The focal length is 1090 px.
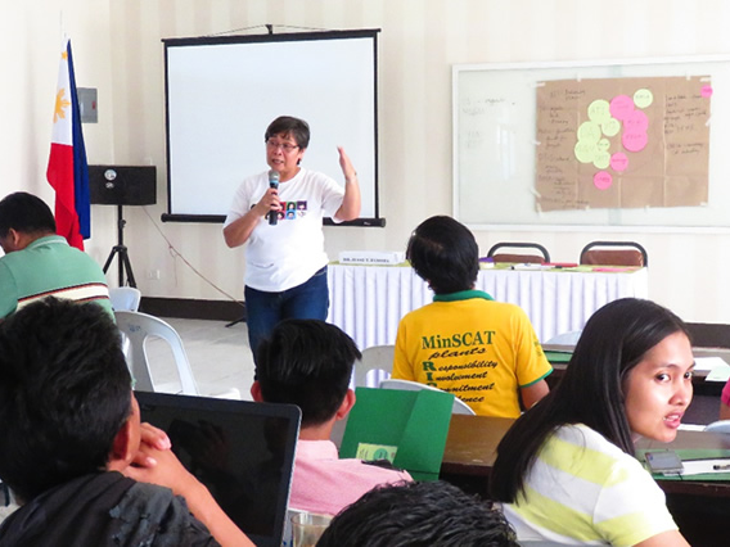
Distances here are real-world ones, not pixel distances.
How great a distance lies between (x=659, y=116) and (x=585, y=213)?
768 millimetres

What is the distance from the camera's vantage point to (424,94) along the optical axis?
7401 millimetres

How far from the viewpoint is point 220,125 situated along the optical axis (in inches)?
306

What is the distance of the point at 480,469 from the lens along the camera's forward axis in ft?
7.12

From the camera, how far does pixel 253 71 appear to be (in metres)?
7.63

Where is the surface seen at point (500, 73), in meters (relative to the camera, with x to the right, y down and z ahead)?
(0.89, -1.31, 7.13)

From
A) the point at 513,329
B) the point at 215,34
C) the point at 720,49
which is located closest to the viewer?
the point at 513,329

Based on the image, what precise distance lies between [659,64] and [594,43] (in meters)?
0.45

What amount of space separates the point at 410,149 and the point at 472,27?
91 cm

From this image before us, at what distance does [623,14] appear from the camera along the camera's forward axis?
690 cm

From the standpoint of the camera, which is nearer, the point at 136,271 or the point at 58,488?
the point at 58,488

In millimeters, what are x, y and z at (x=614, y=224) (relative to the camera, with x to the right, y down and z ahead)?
(1605, -318, 7025)

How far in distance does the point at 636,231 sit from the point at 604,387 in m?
5.46

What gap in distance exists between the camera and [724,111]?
6.69 meters

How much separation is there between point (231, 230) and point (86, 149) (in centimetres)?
374

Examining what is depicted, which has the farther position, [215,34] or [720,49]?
[215,34]

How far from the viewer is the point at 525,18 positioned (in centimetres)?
712

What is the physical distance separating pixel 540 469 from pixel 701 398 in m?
2.03

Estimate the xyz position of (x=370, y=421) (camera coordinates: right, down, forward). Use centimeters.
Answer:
(1, 30, 223)

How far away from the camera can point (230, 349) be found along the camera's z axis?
23.7 ft

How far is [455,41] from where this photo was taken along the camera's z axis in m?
7.30

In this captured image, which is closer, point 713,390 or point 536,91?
point 713,390

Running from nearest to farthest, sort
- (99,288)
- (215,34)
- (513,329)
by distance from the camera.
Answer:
1. (513,329)
2. (99,288)
3. (215,34)
